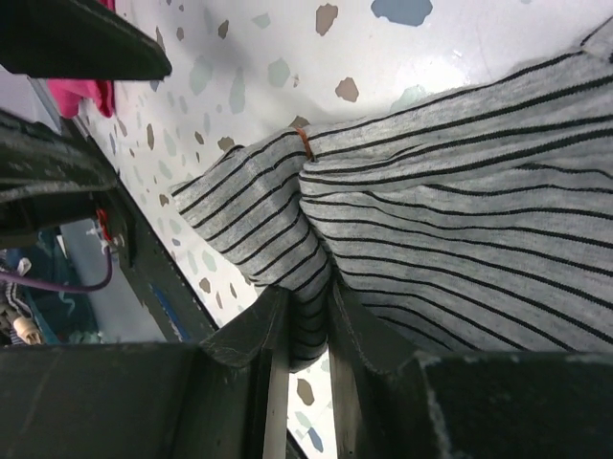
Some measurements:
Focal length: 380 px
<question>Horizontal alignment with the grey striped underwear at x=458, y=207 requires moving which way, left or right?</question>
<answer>right</answer>
